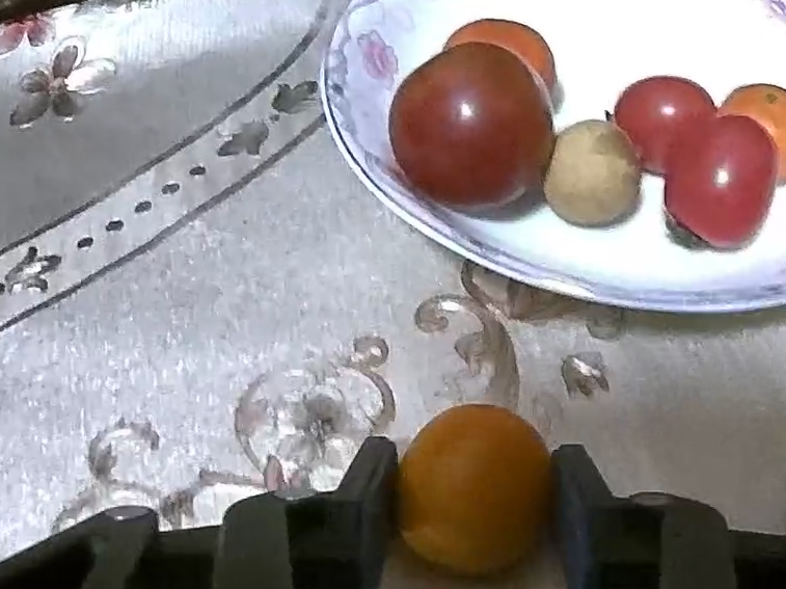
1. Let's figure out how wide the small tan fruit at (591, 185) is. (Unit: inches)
0.9 in.
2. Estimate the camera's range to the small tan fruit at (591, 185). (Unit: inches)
7.5 in.
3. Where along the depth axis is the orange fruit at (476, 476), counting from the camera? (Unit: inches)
5.2 in.
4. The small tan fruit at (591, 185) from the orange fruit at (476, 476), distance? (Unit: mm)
87 mm.
